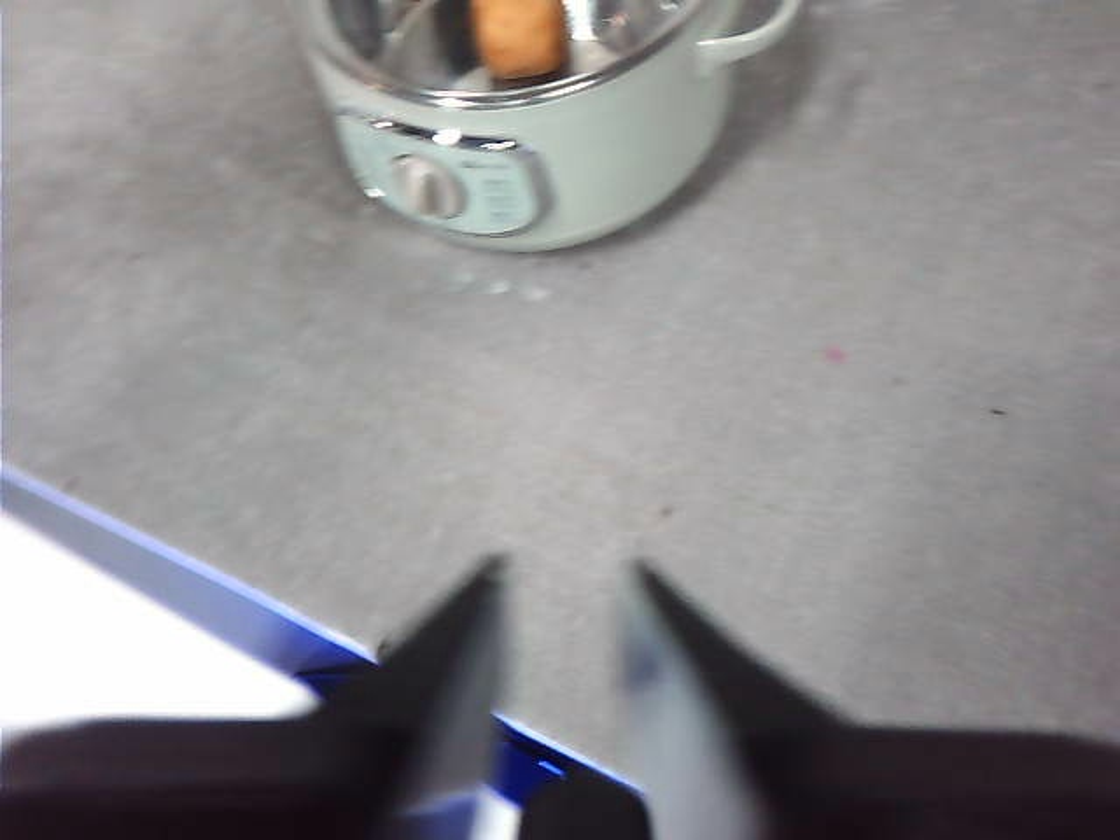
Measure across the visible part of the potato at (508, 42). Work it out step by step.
Actual size ≈ 5.3 cm
Edges: (475, 42), (567, 42)
Size in the image = 567 - 475 = 92 px
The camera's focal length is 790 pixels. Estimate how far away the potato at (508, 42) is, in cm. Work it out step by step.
Depth = focal length * actual size / size in the image = 790 * 5.3 / 92 = 45.5 cm
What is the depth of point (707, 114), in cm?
44.8
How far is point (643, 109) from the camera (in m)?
0.396
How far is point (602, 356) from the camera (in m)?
0.462
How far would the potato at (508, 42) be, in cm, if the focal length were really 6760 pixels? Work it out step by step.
Depth = focal length * actual size / size in the image = 6760 * 5.3 / 92 = 389.4 cm
